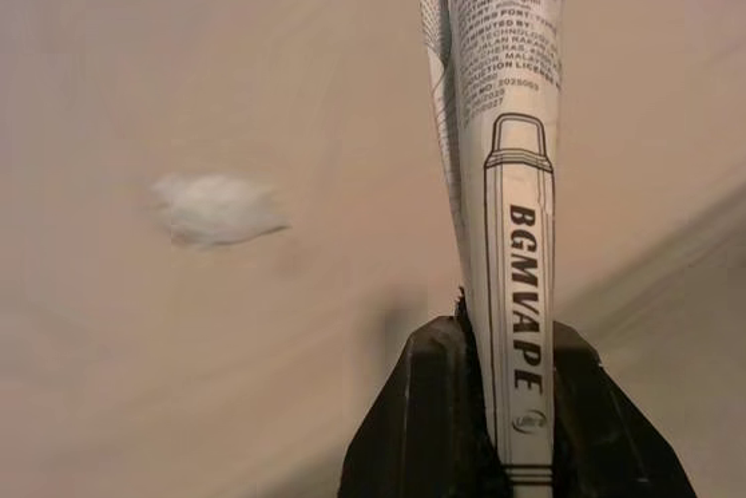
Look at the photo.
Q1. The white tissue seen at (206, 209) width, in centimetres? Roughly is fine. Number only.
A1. 5

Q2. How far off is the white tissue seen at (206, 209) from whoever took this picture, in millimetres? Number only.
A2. 370

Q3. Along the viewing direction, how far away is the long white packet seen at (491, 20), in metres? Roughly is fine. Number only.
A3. 0.09

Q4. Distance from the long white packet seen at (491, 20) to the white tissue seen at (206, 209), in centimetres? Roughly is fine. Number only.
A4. 32

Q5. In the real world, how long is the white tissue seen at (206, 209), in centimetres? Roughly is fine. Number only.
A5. 8

